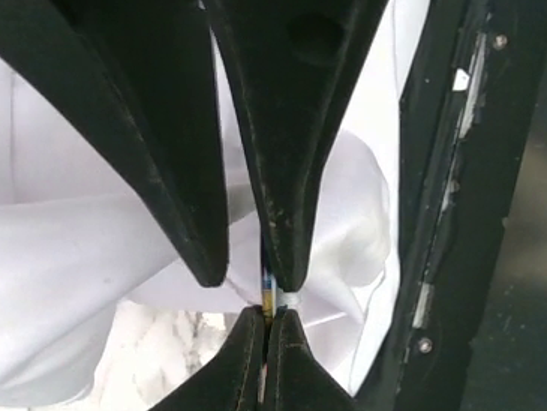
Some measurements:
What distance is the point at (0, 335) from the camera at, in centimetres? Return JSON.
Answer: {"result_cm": 18.5}
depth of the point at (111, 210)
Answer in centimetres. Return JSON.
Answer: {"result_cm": 16.8}
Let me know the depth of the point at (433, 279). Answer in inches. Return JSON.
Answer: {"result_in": 17.7}
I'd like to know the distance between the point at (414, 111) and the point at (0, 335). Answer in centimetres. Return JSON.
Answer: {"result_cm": 33.2}
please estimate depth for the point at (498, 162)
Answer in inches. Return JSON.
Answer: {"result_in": 18.0}
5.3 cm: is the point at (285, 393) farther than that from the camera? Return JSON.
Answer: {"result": true}
